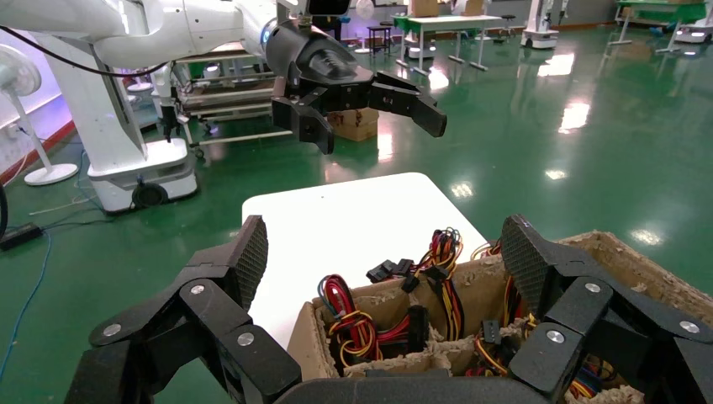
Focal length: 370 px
Prompt: what is distance of the spot at [100, 117] to the camera
Report lengths in feet.
Response: 6.5 feet

Prompt: Estimate how far from the lens the spot at [192, 136] is. Report lengths in feet.
Response: 10.2 feet

Prompt: What is the distance between the spot at [127, 125] and the spot at [192, 136], measured point to point? Report lengths in feet.
Response: 3.4 feet

Prompt: depth check: the spot at [386, 31] vs the spot at [224, 171], which is farther
Response: the spot at [386, 31]

Prompt: How far is the spot at [146, 256] from me, looking through this camera? Report lengths in feet.
Response: 6.4 feet

